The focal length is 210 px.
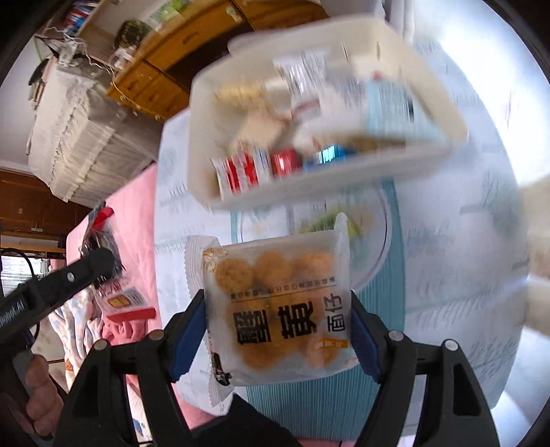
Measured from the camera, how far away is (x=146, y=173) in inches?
24.41

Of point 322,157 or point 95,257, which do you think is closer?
point 95,257

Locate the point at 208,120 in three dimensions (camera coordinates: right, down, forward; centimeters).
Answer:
(-11.6, -20.0, 30.7)

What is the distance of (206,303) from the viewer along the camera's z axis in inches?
4.16

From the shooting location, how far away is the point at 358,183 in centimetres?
21.6

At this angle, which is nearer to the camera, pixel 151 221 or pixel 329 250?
pixel 329 250

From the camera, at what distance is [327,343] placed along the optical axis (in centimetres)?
9.5

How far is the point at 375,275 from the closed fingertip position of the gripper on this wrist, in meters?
0.148

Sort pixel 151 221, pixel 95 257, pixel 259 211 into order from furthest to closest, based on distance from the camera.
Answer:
pixel 151 221, pixel 259 211, pixel 95 257

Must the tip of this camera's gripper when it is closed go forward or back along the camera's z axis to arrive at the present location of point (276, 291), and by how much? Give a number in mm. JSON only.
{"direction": "back", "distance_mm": 29}

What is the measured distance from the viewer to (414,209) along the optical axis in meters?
0.207

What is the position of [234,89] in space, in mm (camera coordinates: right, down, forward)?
(-70, -254, 293)

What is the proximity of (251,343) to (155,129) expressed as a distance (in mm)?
1523

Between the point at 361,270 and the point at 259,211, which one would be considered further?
the point at 259,211

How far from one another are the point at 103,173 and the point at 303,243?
1.832 m

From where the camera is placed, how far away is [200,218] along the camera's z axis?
12.98 inches

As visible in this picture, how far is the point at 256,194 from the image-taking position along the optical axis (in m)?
0.194

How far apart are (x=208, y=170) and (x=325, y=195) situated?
178 mm

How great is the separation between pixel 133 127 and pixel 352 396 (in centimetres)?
156.8

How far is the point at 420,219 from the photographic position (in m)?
0.204

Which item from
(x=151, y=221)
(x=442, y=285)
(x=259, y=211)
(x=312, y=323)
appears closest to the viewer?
(x=312, y=323)

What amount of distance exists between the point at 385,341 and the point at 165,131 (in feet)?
1.762

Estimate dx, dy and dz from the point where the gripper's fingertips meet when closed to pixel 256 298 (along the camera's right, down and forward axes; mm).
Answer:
(-10, -6, -28)

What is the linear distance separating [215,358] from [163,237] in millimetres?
333

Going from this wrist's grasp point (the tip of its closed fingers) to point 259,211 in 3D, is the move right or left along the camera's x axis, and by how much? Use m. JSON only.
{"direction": "left", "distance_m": 0.023}

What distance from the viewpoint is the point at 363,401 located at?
207 millimetres

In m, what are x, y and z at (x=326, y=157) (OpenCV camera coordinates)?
(0.061, -0.097, 0.240)
